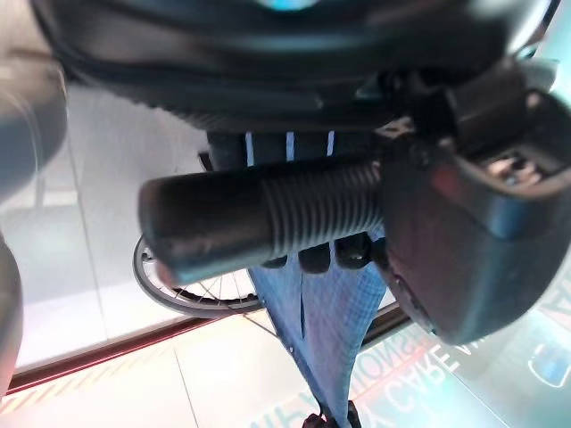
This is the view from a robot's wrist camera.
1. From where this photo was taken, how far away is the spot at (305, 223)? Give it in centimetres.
7.2cm
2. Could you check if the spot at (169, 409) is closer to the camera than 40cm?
no
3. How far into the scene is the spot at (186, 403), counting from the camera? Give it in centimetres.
91.7cm
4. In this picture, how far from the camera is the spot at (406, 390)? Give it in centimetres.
109.6cm
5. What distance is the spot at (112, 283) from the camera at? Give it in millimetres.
858mm
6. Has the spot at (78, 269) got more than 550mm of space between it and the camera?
yes
